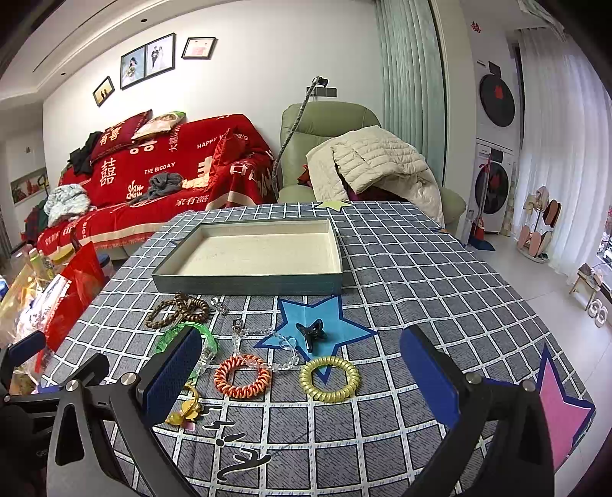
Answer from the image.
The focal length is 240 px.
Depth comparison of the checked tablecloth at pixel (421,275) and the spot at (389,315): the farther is the checked tablecloth at pixel (421,275).
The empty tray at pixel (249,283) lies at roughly 31.3 centimeters from the camera.
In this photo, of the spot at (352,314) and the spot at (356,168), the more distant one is the spot at (356,168).
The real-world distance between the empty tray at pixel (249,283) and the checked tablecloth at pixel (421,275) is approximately 26.9 centimeters.
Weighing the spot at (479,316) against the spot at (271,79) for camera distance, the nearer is the spot at (479,316).
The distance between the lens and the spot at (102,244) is 119.9 centimeters.
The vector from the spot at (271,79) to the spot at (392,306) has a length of 205.4 centimeters.
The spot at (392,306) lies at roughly 29.2 centimeters from the camera.
